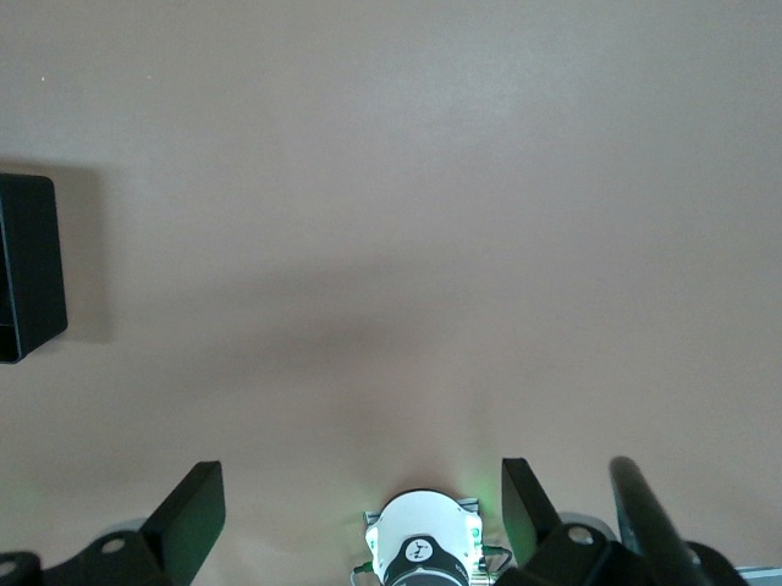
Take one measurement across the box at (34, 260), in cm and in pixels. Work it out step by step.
True size ~ 22.7 cm
Endpoints: (34, 176), (34, 349)
Apparent size = 349 - 176 = 173 px
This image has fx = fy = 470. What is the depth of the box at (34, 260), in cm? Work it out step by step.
Distance from the camera = focal length * true size / apparent size = 470 * 22.7 / 173 = 61.7 cm
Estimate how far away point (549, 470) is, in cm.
73.7
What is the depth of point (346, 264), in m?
0.661
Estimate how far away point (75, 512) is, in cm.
78.9
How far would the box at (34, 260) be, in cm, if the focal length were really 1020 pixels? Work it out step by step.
Distance from the camera = focal length * true size / apparent size = 1020 * 22.7 / 173 = 133.8 cm
